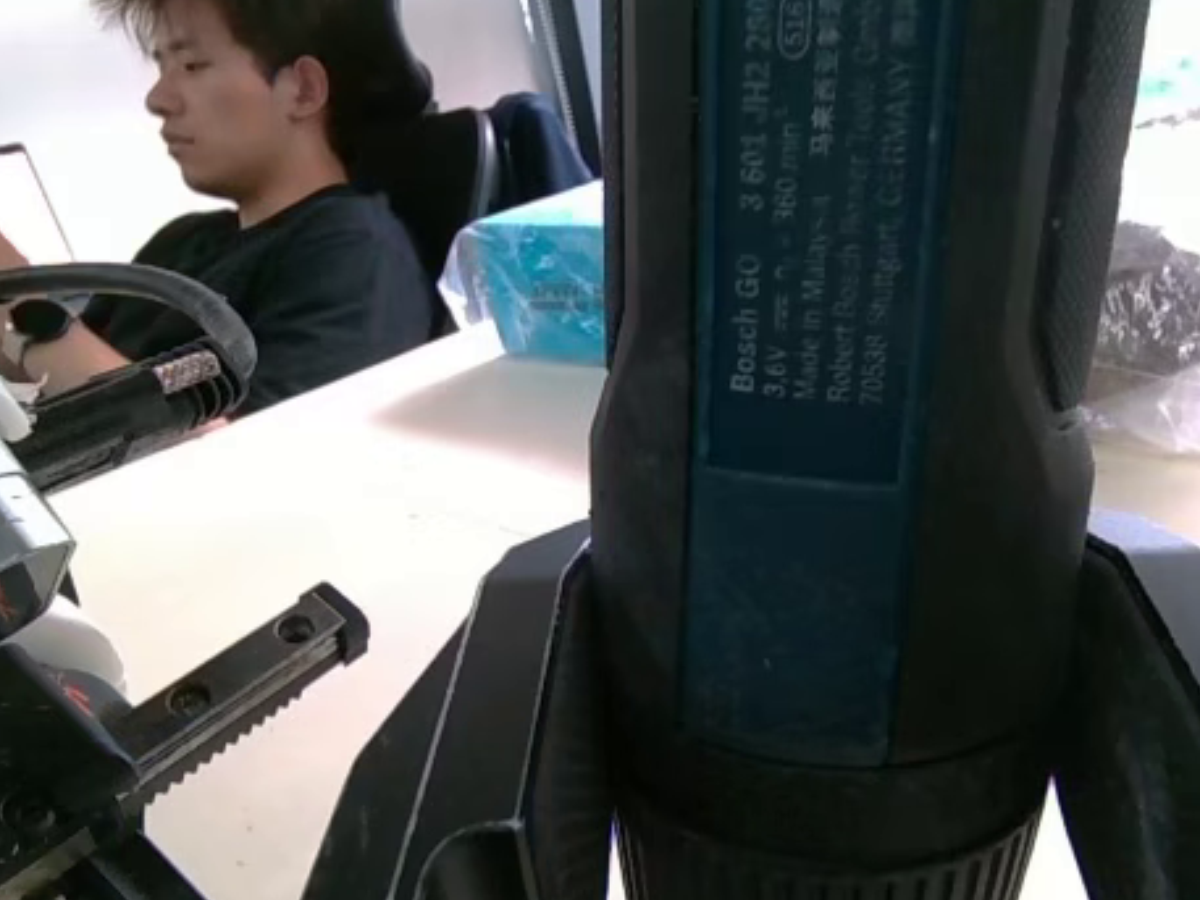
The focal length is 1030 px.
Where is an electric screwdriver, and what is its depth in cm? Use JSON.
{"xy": [865, 145], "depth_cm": 5.9}
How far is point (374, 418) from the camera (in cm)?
61.7
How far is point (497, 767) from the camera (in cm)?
6.2
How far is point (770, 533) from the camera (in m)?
0.067
